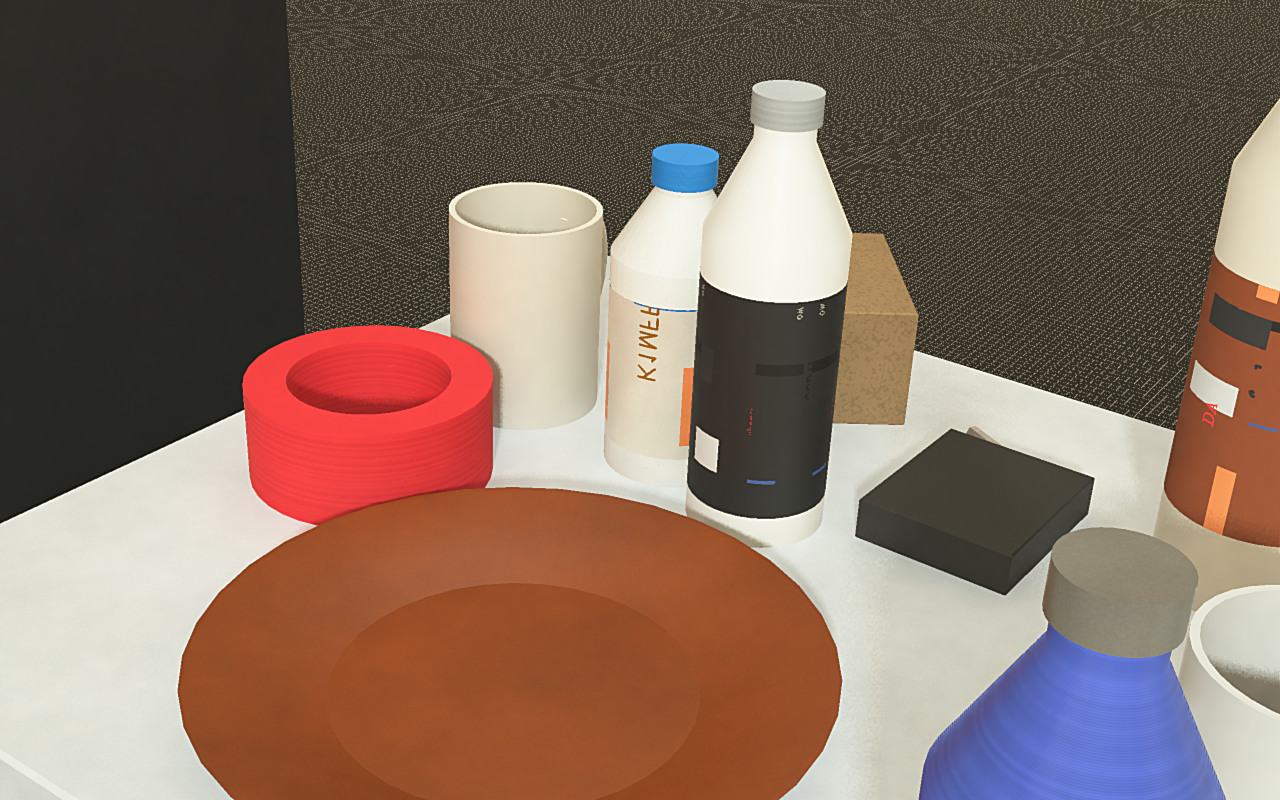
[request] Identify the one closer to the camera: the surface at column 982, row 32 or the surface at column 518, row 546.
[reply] the surface at column 518, row 546
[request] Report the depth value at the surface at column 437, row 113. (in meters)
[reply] 3.418 m
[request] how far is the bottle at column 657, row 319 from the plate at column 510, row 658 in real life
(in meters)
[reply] 0.177 m
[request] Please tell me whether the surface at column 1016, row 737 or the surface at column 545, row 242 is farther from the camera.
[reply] the surface at column 545, row 242
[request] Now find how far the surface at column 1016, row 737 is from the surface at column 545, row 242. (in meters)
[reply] 0.467 m
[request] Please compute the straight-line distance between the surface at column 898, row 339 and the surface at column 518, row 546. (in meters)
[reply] 0.234 m
